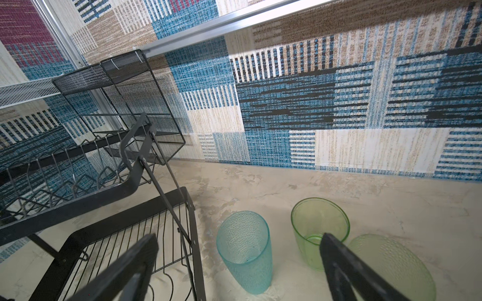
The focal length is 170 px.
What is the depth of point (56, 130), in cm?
62.6
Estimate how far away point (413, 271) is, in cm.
19.6
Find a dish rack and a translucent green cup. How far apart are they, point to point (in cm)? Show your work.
Dish rack: pixel (44, 191), depth ≈ 58.9 cm
Translucent green cup: pixel (318, 208), depth ≈ 30.3 cm
Difference in the image plane ≈ 82.2 cm
Depth difference = 58.9 - 30.3 = 28.6 cm
Straight-line distance = sqrt(difference in the image plane^2 + depth difference^2) = sqrt(82.2^2 + 28.6^2) = 87.0 cm
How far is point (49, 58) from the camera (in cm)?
60.8
